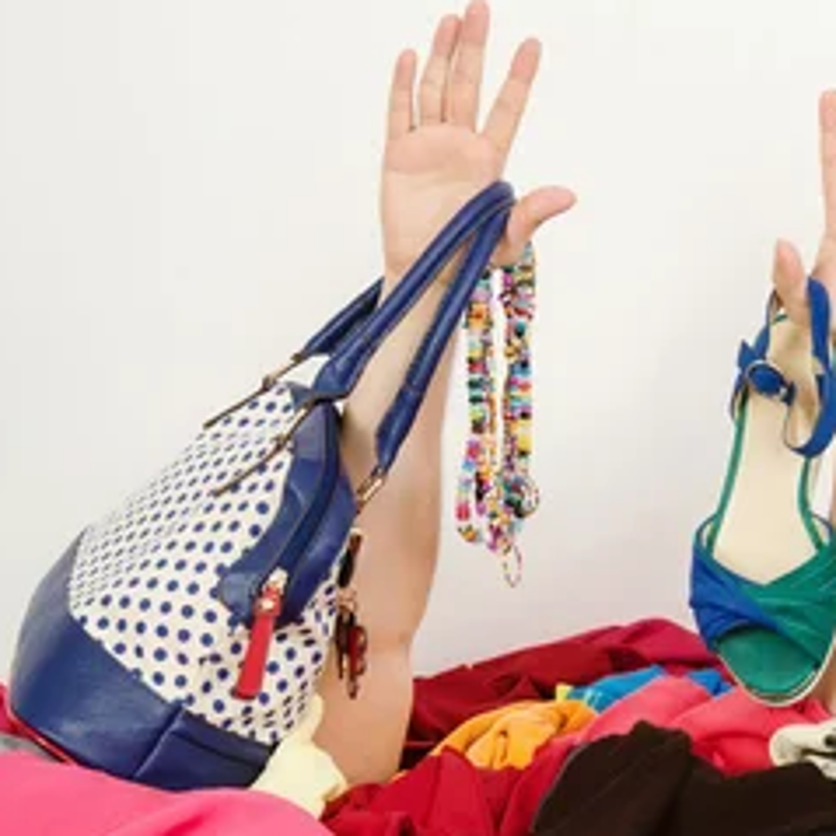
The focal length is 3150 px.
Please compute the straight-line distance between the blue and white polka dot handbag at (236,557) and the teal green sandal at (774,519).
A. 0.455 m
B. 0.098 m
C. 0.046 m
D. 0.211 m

A

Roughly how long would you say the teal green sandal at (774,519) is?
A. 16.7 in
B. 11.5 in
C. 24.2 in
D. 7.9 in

B

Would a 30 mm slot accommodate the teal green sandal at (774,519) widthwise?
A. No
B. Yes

A

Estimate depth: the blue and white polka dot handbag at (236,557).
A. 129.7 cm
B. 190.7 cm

B

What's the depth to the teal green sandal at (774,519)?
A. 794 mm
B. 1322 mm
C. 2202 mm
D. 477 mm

C

